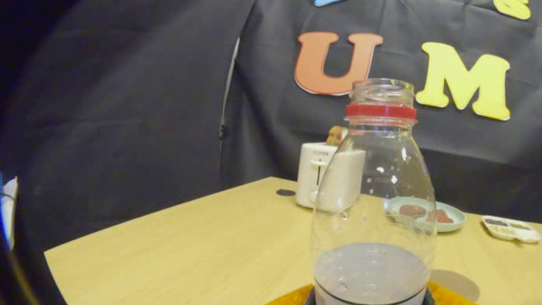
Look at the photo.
Of the wooden table located at (174, 259) and the bottle located at (371, 244), the one sitting further away is the wooden table.
The image puts the surface at (287, 299) at a depth of 11.7 cm.
The range offset of the surface at (473, 160) beyond the surface at (361, 275) is 51.5 cm.
The distance between the camera and the surface at (244, 169) comes out to 99.0 cm.
